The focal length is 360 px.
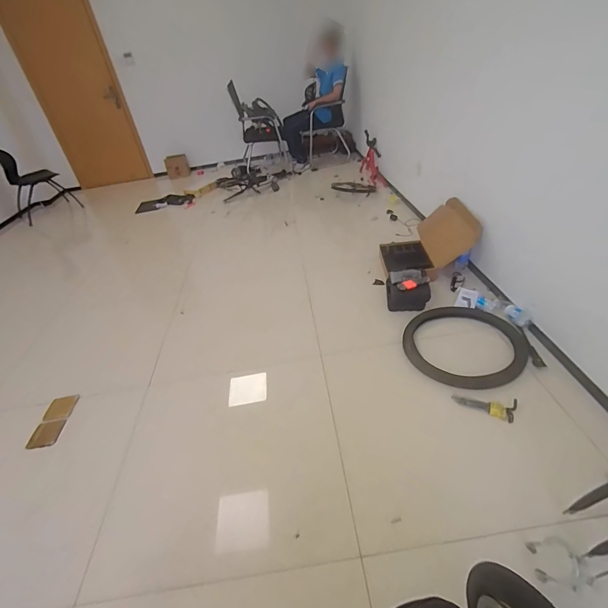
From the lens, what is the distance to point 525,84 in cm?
163.0

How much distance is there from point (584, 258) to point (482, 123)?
3.184 ft

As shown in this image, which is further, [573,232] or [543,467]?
[573,232]

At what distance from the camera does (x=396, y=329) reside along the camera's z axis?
5.365 feet

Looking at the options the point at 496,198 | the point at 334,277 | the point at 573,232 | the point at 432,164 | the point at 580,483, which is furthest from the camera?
the point at 432,164

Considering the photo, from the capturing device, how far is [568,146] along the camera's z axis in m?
1.460

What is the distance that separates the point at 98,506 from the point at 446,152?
2471 millimetres

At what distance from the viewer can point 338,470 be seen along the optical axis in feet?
3.895

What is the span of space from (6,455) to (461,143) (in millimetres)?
2678

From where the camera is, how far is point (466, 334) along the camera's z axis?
1.550m

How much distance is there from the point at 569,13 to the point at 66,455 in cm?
264.8

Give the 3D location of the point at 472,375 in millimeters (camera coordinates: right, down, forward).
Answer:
(654, 279, 1379)

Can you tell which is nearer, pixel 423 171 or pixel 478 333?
pixel 478 333

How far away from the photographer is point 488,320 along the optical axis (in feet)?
5.304

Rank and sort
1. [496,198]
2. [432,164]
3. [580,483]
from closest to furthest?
1. [580,483]
2. [496,198]
3. [432,164]

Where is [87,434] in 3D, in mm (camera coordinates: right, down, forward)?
(-901, 541, 1480)

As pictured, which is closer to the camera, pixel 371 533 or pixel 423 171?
pixel 371 533

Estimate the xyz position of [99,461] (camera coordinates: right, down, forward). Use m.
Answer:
(-0.803, 0.618, 1.402)

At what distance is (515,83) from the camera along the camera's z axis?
5.483ft

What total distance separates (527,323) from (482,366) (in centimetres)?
32.9

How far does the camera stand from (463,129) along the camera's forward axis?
80.45 inches

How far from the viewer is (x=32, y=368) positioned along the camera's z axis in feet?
5.955

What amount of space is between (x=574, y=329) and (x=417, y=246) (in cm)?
97.4
